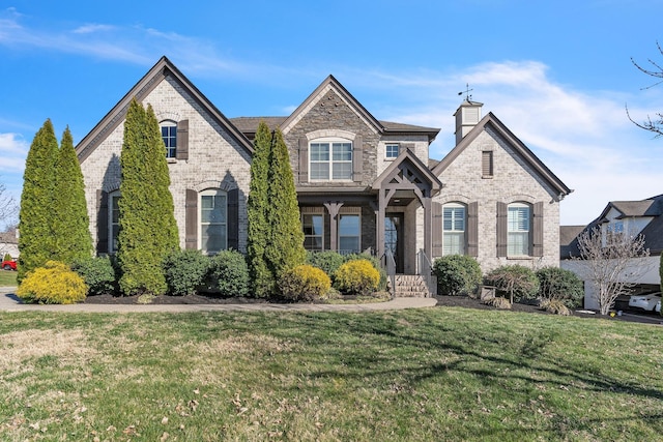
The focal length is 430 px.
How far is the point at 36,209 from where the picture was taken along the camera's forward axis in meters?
12.6

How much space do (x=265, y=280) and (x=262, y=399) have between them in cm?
756

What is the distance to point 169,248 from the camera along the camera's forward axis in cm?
1351

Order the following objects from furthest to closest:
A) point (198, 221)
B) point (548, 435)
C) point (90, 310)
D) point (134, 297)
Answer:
point (198, 221) → point (134, 297) → point (90, 310) → point (548, 435)

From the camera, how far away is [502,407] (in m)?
4.80

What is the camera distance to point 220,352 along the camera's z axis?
6500 millimetres

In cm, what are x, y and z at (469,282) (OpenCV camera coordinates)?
(483, 214, 1486)

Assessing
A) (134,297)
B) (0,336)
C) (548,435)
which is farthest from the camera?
(134,297)

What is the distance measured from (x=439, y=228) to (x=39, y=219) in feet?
44.0

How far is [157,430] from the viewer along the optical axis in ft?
13.7

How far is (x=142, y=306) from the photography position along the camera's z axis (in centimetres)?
1106

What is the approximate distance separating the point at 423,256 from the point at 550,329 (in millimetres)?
6059

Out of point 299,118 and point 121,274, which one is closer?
point 121,274

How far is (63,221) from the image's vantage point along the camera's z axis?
511 inches

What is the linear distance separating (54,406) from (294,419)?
2645 mm

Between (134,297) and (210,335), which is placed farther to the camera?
(134,297)

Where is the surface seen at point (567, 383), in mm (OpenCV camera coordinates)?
(3113, 2148, 5617)

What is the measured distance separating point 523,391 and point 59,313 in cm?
979

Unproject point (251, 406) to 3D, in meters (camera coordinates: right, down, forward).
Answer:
(-0.89, 2.05, 4.71)

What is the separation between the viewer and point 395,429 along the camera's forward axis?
168 inches

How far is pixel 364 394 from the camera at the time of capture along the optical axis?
16.5 feet

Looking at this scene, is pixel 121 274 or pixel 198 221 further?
pixel 198 221

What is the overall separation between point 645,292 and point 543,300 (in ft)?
39.4
